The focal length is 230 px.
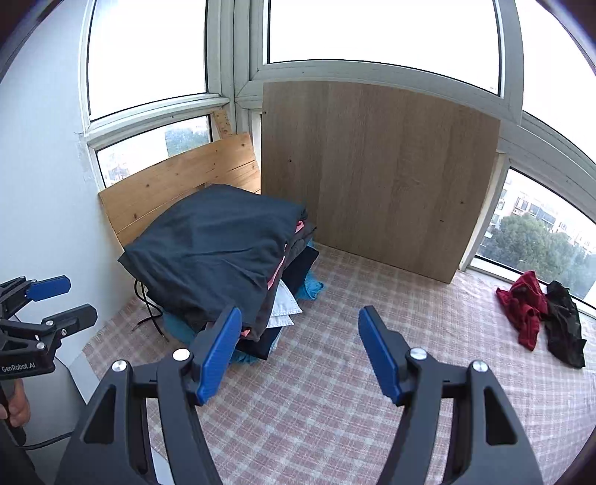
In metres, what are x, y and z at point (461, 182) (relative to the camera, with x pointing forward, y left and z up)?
(0.369, -0.332, 0.137)

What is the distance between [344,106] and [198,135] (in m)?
0.40

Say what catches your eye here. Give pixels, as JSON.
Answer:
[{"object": "black cord", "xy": [149, 310]}, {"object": "crumpled red garment", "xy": [523, 310]}, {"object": "crumpled black garment", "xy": [564, 325]}]

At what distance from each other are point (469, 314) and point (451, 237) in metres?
0.19

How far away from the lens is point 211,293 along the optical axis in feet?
0.82

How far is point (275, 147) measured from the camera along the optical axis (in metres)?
0.53

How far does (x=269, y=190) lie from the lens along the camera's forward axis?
60.5 centimetres

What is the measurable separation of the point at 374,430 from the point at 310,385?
0.13 m

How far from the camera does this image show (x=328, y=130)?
1.465ft

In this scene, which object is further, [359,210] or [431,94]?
[359,210]

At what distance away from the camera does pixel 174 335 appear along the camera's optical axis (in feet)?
1.21

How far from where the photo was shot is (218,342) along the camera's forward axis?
8.1cm

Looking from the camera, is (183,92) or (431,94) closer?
(431,94)

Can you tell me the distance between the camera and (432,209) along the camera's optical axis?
427 mm

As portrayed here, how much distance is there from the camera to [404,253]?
51.0 centimetres

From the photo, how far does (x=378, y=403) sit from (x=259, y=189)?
2.031ft

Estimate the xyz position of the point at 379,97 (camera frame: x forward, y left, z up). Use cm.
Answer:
(35.5, -15.5, 29.3)
